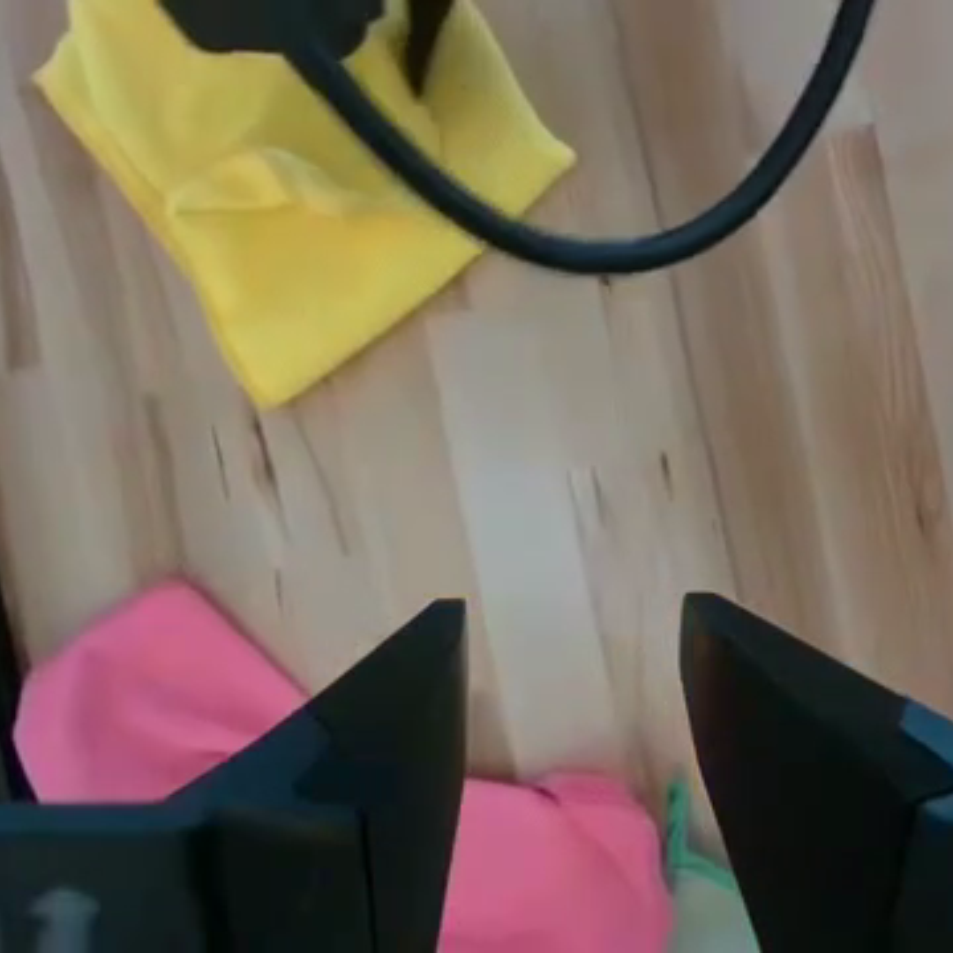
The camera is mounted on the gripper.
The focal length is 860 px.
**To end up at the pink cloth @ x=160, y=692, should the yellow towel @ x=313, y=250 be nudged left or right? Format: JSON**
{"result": "left"}

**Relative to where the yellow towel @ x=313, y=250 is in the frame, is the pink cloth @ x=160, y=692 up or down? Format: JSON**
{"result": "down"}

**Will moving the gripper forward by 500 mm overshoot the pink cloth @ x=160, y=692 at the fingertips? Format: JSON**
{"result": true}

